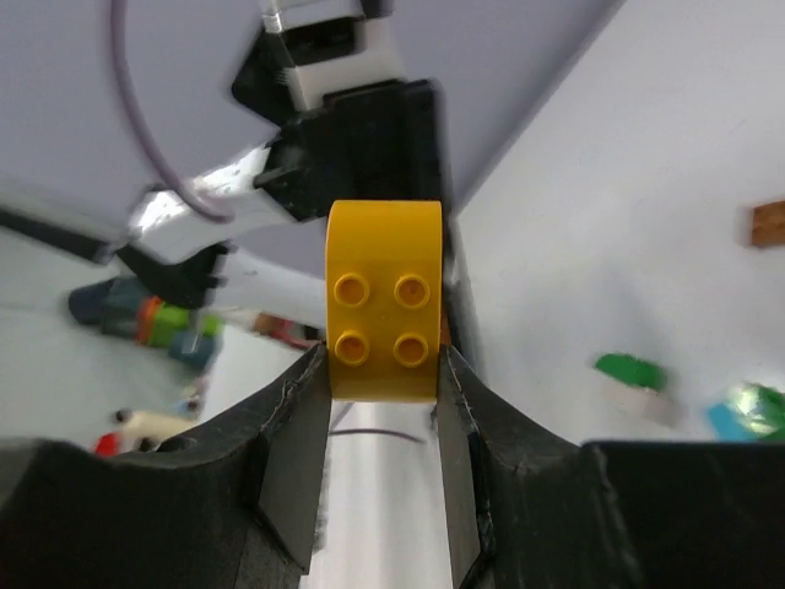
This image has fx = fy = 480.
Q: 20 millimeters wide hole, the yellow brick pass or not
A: no
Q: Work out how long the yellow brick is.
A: 57 millimeters
